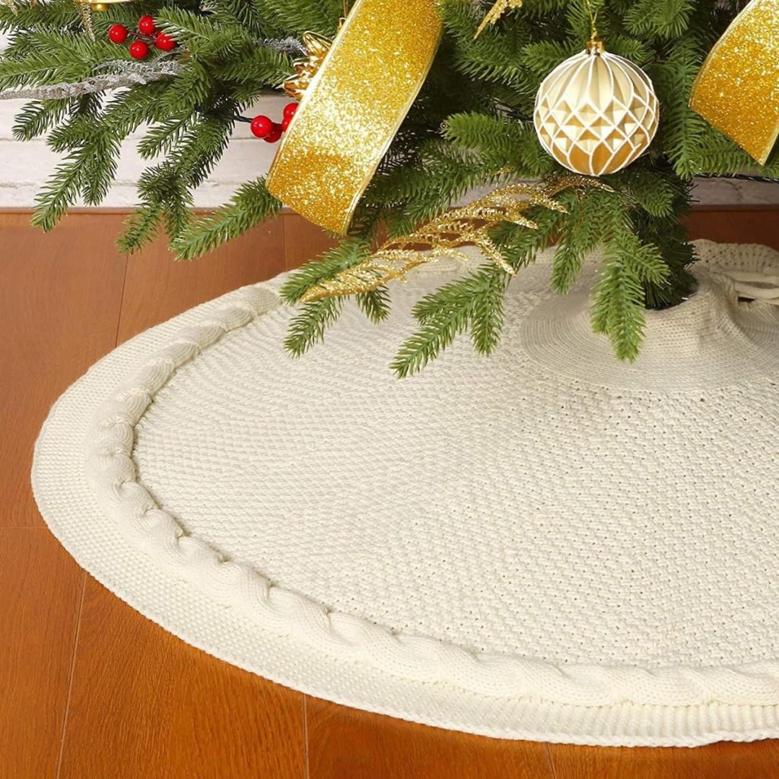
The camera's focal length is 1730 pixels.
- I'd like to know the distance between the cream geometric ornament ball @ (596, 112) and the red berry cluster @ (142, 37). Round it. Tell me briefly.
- They're about 0.33 metres apart.
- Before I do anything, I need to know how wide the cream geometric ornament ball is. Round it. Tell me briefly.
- About 0.08 metres across.
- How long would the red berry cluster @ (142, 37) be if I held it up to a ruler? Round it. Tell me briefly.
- Roughly 0.05 metres.
